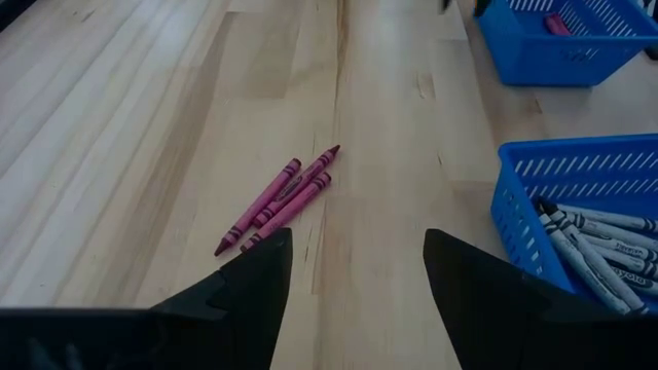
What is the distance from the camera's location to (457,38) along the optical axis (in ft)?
1.173

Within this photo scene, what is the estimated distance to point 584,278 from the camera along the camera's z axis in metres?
0.195

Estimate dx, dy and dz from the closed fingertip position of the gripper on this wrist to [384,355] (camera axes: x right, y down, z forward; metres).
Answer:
(0.019, 0.073, 0.074)

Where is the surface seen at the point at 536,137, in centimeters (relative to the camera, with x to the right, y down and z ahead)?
(17.0, -4.2, 27.5)

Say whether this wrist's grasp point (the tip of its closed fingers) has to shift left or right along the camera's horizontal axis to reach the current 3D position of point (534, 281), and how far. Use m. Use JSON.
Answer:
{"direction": "right", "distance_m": 0.033}

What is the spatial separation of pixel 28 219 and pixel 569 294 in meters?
0.313

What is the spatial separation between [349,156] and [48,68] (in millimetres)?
326

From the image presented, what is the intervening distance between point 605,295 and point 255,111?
0.281 metres

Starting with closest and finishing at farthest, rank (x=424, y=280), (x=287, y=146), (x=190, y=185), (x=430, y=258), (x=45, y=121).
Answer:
(x=430, y=258)
(x=424, y=280)
(x=190, y=185)
(x=287, y=146)
(x=45, y=121)

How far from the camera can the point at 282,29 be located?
371 mm

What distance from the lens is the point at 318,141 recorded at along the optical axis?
27.5 centimetres

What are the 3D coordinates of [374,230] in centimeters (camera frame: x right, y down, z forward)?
(3.0, 2.9, 22.8)

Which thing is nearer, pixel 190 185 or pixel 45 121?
pixel 190 185

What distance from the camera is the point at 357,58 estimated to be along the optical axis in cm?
33.9

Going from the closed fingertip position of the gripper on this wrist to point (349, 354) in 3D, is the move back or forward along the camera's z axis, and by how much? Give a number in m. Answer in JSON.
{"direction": "forward", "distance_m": 0.074}

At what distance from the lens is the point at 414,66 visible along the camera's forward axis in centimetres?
33.0

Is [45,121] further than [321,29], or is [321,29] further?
[321,29]

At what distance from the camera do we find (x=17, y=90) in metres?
0.317

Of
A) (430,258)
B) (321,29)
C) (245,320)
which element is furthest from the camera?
(321,29)

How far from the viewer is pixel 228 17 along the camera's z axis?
0.387 metres

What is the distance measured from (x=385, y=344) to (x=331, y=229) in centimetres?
7.9

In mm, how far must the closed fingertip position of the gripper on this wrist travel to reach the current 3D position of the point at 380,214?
128

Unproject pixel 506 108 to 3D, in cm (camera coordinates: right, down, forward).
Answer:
(15.6, -7.1, 29.5)

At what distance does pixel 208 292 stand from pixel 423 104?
0.902 ft

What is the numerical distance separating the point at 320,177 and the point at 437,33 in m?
0.235

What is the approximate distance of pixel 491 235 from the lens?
0.224 meters

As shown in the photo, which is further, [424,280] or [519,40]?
[519,40]
